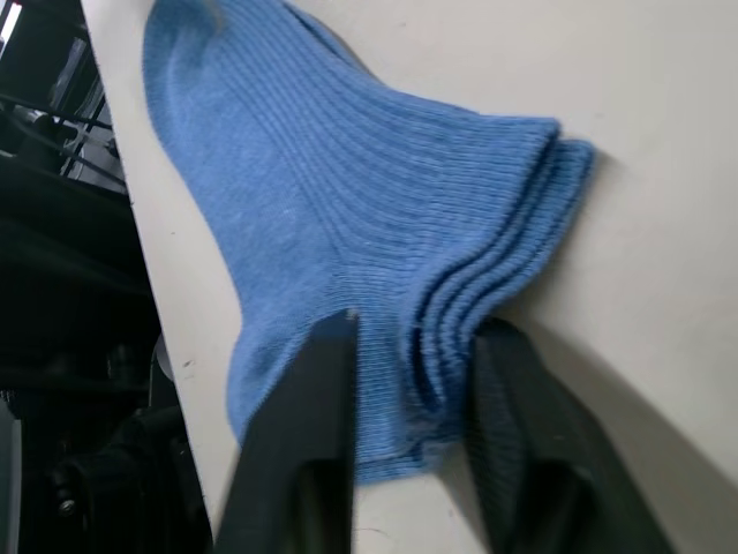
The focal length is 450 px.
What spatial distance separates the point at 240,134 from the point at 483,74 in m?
0.091

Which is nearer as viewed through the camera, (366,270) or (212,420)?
(366,270)

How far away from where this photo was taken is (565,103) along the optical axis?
3.91 inches

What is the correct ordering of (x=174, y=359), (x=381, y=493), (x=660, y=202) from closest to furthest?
(x=660, y=202)
(x=381, y=493)
(x=174, y=359)

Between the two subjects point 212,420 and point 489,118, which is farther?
point 212,420

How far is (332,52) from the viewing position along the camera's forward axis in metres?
0.144

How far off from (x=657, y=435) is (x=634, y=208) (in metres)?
0.043

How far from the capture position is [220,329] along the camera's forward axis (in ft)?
0.564

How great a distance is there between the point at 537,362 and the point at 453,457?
0.105ft

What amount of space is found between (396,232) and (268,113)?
0.255 feet

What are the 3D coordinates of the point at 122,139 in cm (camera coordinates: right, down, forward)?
(-15.0, -8.2, 27.2)

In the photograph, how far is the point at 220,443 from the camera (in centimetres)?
15.6

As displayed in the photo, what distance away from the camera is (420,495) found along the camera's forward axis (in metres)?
0.102

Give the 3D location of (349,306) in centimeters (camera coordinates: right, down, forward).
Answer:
(-0.5, 0.8, 11.1)

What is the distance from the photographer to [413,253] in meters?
0.101

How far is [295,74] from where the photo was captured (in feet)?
0.485

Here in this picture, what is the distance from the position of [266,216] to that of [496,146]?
8.0 centimetres

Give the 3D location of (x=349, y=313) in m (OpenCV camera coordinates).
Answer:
(-0.004, 0.008, 0.093)

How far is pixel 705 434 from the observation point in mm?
78

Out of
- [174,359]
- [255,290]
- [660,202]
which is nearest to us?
[660,202]

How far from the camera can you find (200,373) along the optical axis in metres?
0.173

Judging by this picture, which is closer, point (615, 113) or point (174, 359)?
point (615, 113)

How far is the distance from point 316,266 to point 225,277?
0.219 feet
